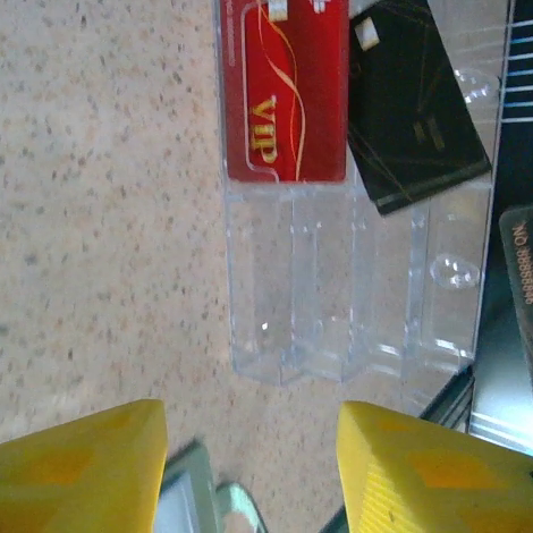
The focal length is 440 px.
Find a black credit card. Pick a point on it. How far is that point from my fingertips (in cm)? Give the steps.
Where the fingertips would meet: pixel (250, 422), depth ≈ 9.3 cm
Black credit card: pixel (416, 96), depth ≈ 19.7 cm
Ahead = object depth − fingertip depth = 19.7 − 9.3 = 10.4 cm
Right of the fingertips ≈ 7.6 cm
Down from the fingertips ≈ -10.8 cm
Distance = √(ahead² + right² + down²) = √(10.4² + 7.6² + (-10.8)²) = 16.8 cm
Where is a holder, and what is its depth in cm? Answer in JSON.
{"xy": [179, 500], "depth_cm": 22.2}
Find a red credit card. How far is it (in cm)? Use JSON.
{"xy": [285, 85], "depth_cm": 19.7}
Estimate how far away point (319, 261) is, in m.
0.297
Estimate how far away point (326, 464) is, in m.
0.353
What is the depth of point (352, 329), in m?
0.347
